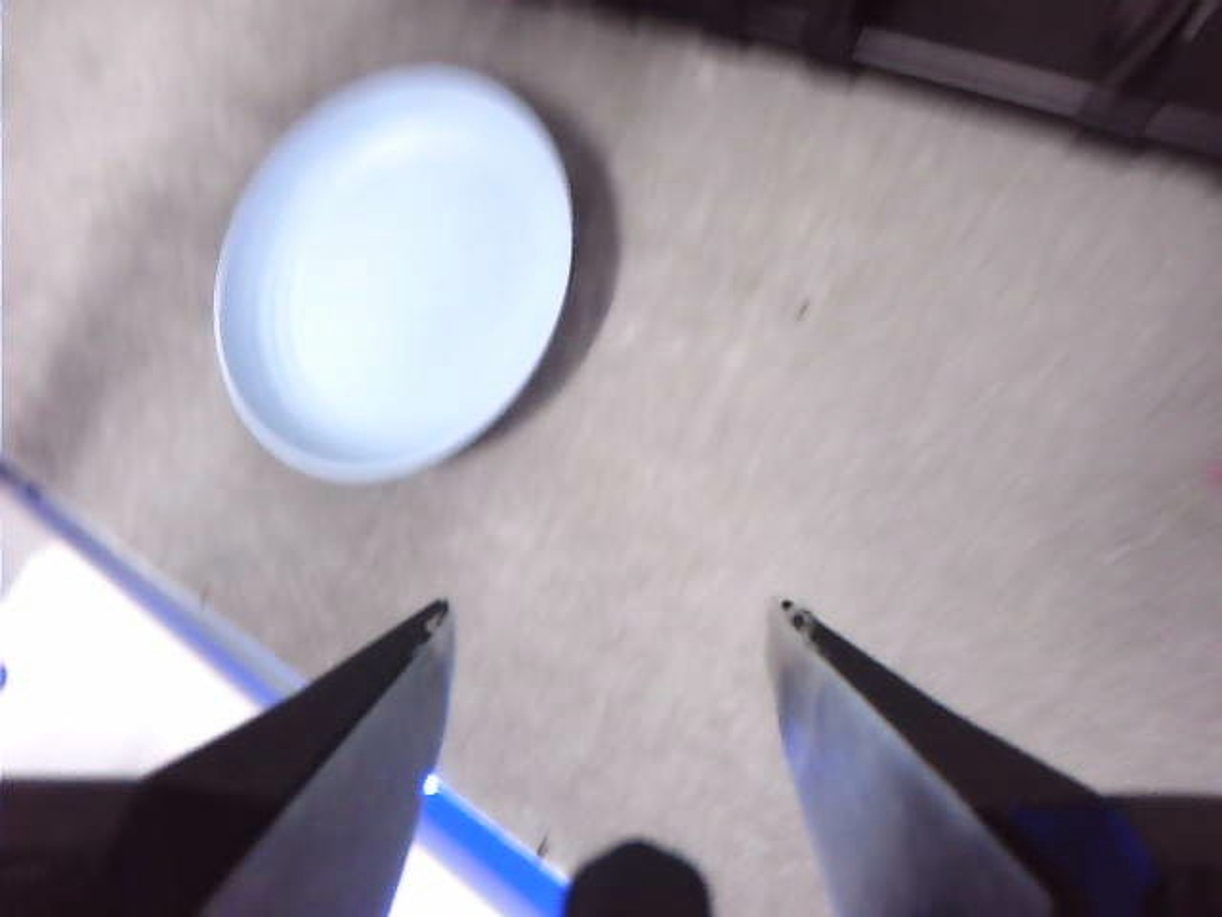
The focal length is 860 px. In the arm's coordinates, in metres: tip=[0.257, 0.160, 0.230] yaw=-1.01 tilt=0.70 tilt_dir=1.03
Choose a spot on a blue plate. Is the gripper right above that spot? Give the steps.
Blue plate: at (394, 270)
Where the gripper would land: (818, 652)
Error right in the image ≈ -0.202 m
Error up in the image ≈ 0.186 m
Image right, in the arm's axes = (cos(yaw), sin(yaw)) = (cos(-1.01), sin(-1.01)) = (0.532, -0.847)
Image up, in the arm's axes = (-sin(yaw), cos(yaw)) = (0.847, 0.532)
Move = error right * image right + error up * image up = -0.202 * (0.532, -0.847) + 0.186 * (0.847, 0.532) = (0.050, 0.270) m
Target = tip + move = (0.257, 0.160) + (0.050, 0.270) = (0.307, 0.430) m
Distance to move = sqrt(0.050^2 + 0.270^2) = 0.275 m
Lined up (within 0.02 m)? 0.275 >= 0.02, so no
